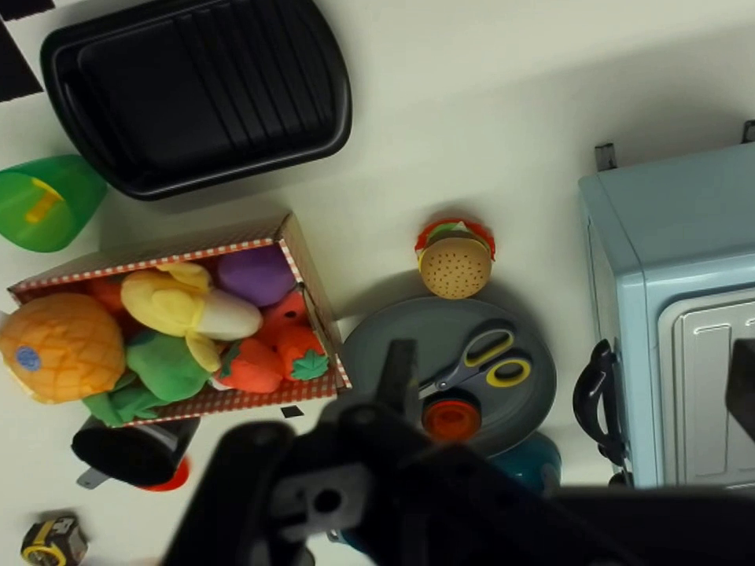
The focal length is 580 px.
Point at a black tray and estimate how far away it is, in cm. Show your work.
Position in the image: (204, 87)
Endpoints: (61, 124), (341, 53)
Size in the image = √((341 - 61)² + (124 - 53)²) = 289 px
Physical size ≈ 25.4 cm
Depth = focal length × physical size / size in the image = 580 × 25.4 / 289 = 51.0 cm
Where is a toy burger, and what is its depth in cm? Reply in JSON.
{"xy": [456, 263], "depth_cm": 53.8}
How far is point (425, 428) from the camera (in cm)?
68.9
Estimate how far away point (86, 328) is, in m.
0.500
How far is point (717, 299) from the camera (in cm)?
37.4
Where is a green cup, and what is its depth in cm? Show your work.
Position in the image: (71, 189)
Endpoints: (1, 235), (84, 159)
Size in the image = √((84 - 1)² + (235 - 159)²) = 113 px
Physical size ≈ 9.6 cm
Depth = focal length × physical size / size in the image = 580 × 9.6 / 113 = 49.3 cm
